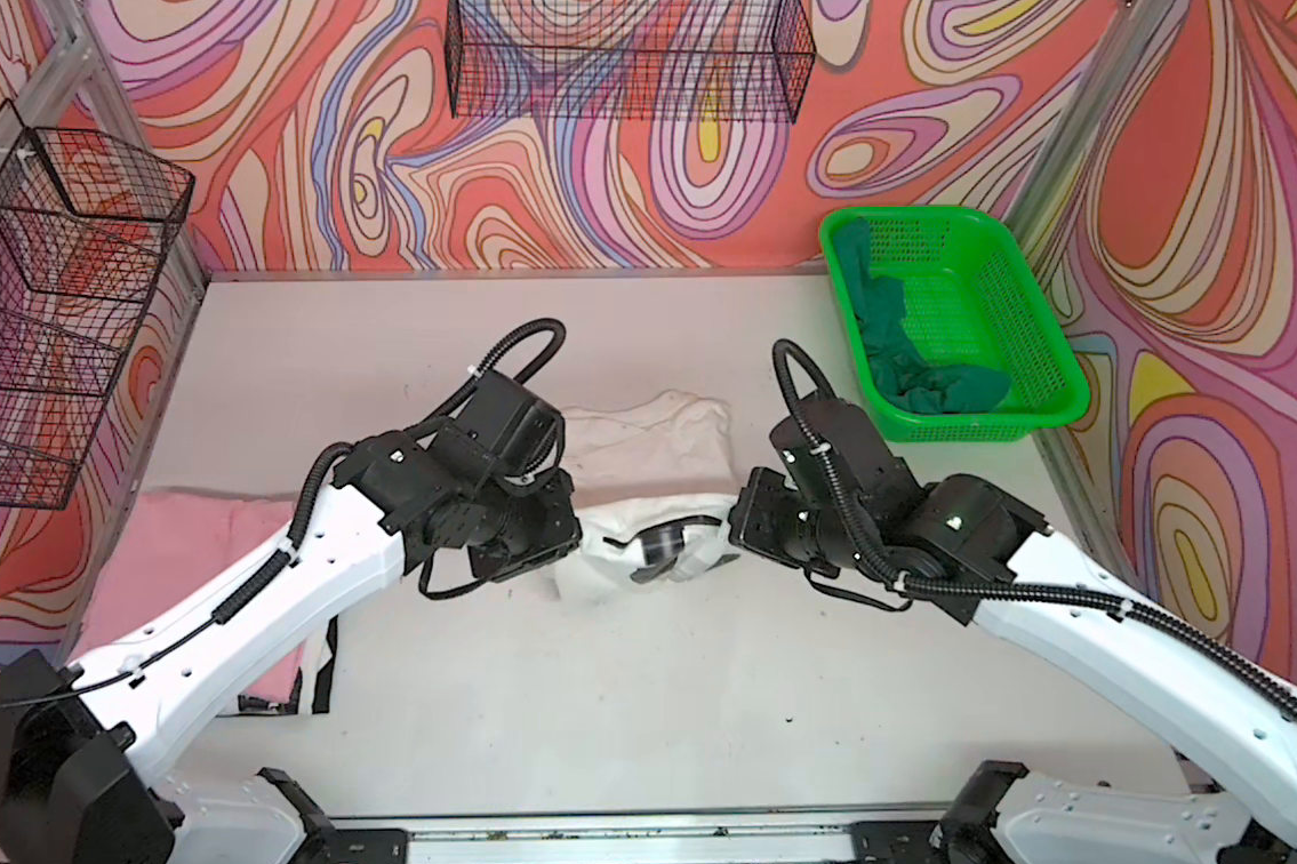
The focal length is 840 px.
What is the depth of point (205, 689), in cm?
43.5
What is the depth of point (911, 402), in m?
1.00
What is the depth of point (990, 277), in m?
1.18
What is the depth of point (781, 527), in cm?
66.7
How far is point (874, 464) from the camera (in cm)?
57.0
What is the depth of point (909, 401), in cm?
100.1
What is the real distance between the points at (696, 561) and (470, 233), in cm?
61.9
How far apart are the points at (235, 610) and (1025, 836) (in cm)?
58.0
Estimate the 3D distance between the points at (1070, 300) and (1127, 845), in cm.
76.4
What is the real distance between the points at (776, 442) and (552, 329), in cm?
18.6
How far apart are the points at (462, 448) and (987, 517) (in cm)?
34.7
